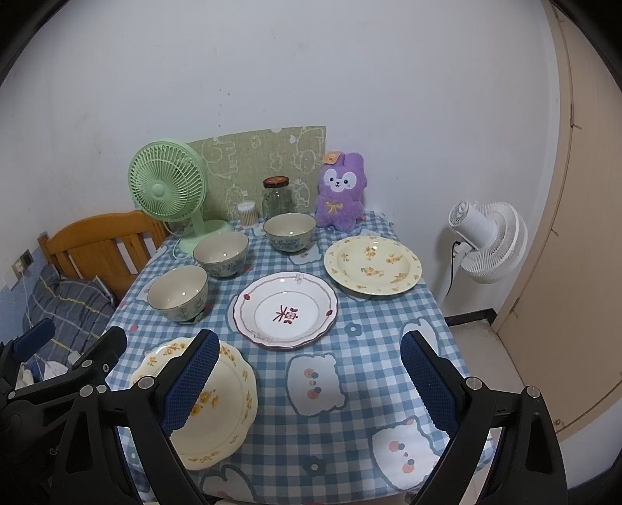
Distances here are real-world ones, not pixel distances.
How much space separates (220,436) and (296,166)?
2.193 feet

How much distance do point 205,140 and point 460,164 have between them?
0.82 metres

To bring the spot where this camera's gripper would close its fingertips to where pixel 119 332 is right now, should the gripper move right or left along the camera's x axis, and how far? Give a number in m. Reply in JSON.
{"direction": "left", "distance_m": 0.129}

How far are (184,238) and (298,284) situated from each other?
41.4cm

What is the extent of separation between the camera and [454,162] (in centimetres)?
64.6

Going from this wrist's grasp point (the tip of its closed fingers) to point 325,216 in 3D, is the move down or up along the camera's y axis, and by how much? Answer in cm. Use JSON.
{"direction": "up", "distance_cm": 17.3}

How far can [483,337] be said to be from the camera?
1095mm

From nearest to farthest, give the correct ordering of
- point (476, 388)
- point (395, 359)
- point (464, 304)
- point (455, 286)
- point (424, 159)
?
point (476, 388), point (395, 359), point (424, 159), point (455, 286), point (464, 304)

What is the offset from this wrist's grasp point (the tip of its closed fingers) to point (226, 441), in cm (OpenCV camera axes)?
(-10.3, 17.7, 9.5)

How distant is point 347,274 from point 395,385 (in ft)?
0.81

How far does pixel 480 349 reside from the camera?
40.72 inches

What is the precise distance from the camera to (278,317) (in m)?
0.41

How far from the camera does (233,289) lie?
0.48 metres

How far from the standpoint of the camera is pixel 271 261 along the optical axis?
55.4 cm

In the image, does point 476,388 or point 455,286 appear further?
point 455,286

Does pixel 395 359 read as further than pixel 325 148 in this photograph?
No

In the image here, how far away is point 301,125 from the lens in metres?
0.58

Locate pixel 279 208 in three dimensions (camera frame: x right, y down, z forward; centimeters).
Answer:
(-8.1, -16.0, 63.6)

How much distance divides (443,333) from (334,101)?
621 millimetres

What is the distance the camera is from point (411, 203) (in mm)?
740

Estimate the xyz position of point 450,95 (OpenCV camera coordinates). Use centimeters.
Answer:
(43.9, -53.3, 50.5)

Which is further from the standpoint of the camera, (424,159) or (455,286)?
(455,286)

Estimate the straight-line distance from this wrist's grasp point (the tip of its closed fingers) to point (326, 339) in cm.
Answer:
25.8

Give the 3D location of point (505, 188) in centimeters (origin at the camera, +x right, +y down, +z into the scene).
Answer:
(79.4, -31.7, 68.8)

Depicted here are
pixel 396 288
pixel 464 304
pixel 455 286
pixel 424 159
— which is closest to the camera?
pixel 396 288

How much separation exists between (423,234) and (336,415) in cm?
73.8

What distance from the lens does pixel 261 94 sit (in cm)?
52.0
